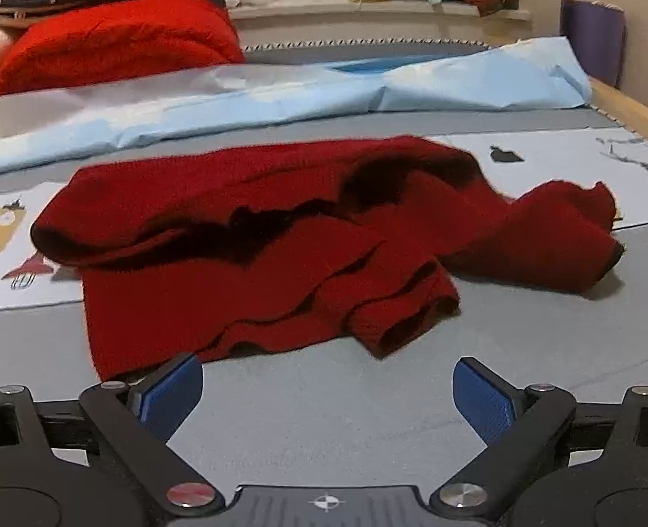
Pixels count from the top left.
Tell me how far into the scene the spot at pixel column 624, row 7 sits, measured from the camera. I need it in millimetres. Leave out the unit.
1068

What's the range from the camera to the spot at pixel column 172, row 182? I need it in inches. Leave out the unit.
19.5

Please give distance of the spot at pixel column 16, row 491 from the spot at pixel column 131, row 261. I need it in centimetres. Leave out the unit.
44.9

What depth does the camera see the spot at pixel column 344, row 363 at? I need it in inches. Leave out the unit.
14.7

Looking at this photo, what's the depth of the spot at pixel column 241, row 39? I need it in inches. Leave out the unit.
52.6

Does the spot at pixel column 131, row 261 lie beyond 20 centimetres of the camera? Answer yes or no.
Yes.

